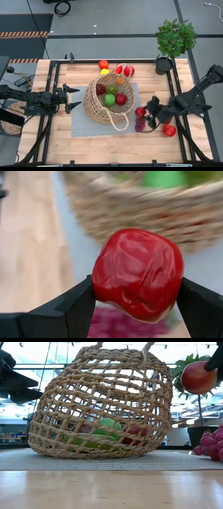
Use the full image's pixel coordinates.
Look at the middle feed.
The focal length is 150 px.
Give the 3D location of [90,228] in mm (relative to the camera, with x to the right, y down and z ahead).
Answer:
(-26, -32, 190)

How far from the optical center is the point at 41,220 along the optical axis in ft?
1.243

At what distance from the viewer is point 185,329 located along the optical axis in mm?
216

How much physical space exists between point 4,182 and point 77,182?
0.486 meters

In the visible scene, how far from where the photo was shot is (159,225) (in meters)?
0.131

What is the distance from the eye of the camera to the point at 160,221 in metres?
0.126

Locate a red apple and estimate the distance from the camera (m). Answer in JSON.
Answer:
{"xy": [138, 273], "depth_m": 0.080}

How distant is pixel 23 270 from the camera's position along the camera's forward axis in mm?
323

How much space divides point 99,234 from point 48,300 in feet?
0.578

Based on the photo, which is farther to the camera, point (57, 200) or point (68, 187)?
point (57, 200)

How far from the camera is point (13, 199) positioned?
44.2cm

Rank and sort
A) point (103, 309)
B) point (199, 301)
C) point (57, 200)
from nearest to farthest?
point (199, 301), point (103, 309), point (57, 200)

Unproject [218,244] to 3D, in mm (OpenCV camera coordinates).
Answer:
(196, -18, 260)

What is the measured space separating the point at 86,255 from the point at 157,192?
0.733 feet

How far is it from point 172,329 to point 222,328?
0.189 m

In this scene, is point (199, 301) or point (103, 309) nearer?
point (199, 301)

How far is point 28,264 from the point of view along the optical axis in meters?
0.327

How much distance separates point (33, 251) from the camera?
1.119 feet
